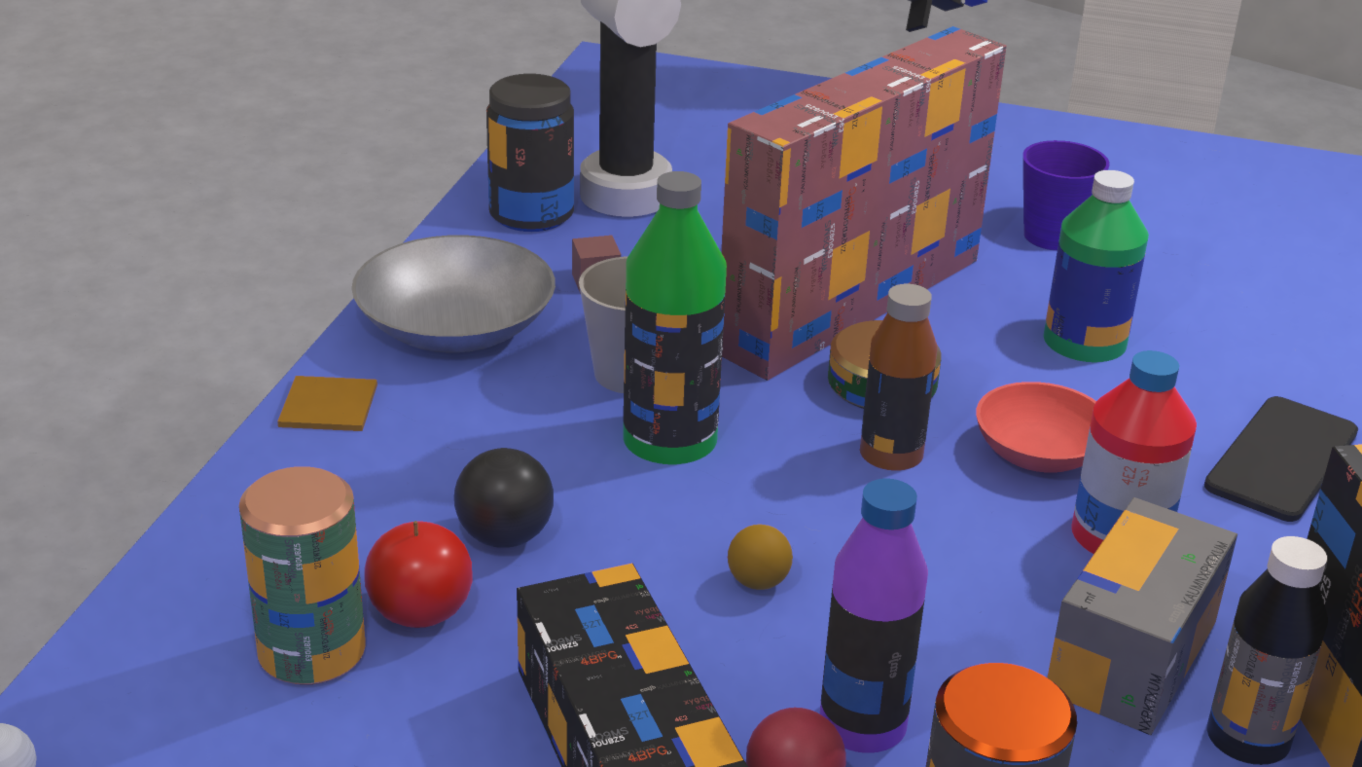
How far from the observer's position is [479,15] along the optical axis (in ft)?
13.545

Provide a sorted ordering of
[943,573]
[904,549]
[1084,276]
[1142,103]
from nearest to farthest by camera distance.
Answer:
[904,549]
[943,573]
[1084,276]
[1142,103]

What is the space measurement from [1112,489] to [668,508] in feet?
0.990

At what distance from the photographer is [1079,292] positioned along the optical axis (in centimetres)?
142.3

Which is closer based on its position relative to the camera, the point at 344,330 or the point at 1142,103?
the point at 344,330

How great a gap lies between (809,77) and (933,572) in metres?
0.815

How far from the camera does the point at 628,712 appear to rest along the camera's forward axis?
1.004 meters

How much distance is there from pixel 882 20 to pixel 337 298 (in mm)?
1673

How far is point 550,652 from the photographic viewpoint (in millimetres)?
1043

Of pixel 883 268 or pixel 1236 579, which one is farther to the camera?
pixel 883 268

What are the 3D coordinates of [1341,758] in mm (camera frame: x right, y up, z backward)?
(386, -219, -1067)

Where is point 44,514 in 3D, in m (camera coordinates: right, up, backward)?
(-0.889, -0.183, -2.546)

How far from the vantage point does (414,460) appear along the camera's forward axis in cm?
131.0

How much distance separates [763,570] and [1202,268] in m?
0.616

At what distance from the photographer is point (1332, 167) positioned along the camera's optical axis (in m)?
1.763

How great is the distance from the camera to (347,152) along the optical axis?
352.4cm

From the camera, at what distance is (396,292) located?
1479mm
